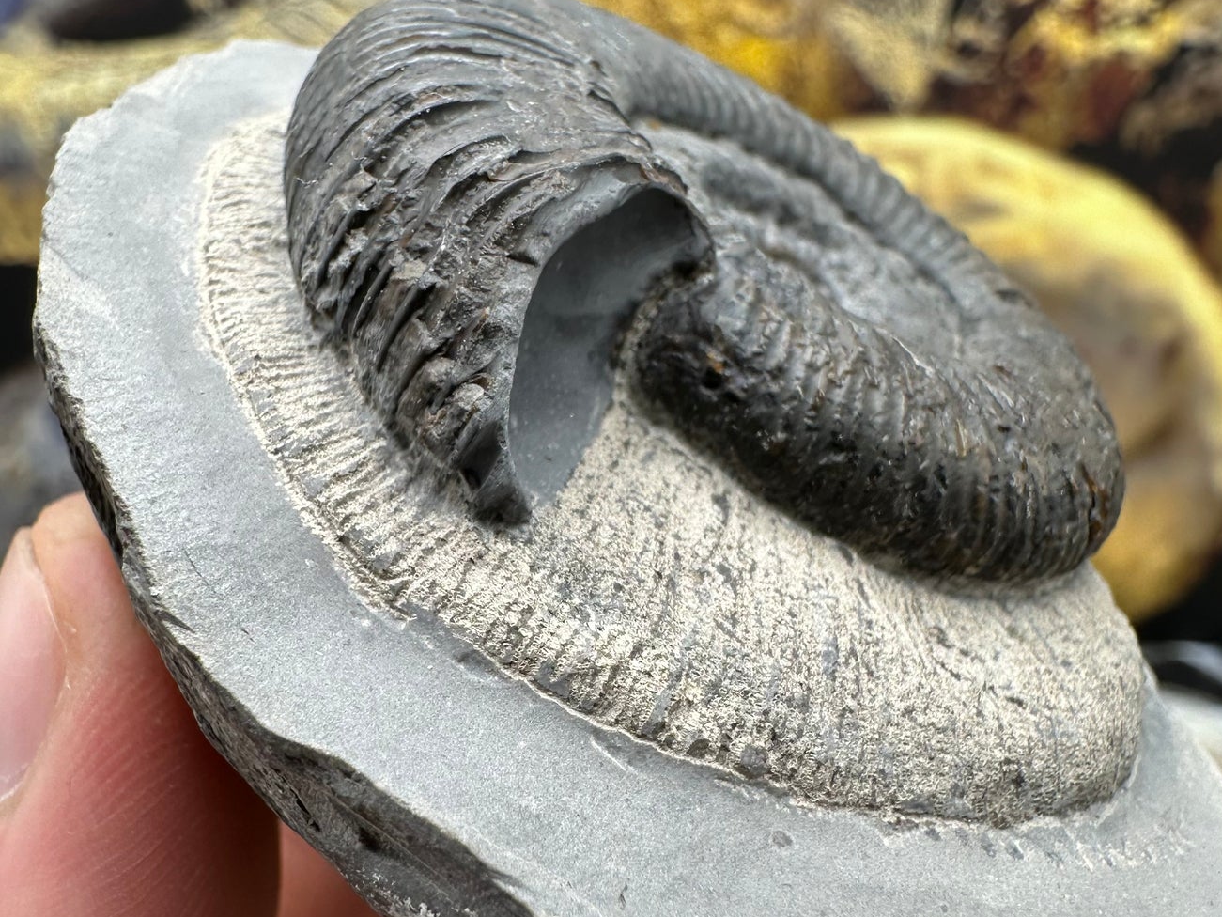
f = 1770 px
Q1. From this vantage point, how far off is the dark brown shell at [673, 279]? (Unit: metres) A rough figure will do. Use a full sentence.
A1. The dark brown shell at [673, 279] lies at roughly 0.11 m from the camera.

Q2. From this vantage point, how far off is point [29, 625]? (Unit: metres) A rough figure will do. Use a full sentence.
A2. Point [29, 625] lies at roughly 0.11 m from the camera.

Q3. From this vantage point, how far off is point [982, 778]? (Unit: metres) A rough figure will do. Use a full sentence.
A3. Point [982, 778] lies at roughly 0.11 m from the camera.

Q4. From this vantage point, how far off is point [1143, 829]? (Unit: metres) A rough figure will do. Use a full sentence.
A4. Point [1143, 829] lies at roughly 0.12 m from the camera.

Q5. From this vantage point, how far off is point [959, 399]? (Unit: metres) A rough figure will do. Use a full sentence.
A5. Point [959, 399] lies at roughly 0.11 m from the camera.

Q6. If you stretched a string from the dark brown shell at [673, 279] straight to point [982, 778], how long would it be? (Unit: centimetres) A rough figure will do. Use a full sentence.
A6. Going straight from the dark brown shell at [673, 279] to point [982, 778] covers 4 cm.

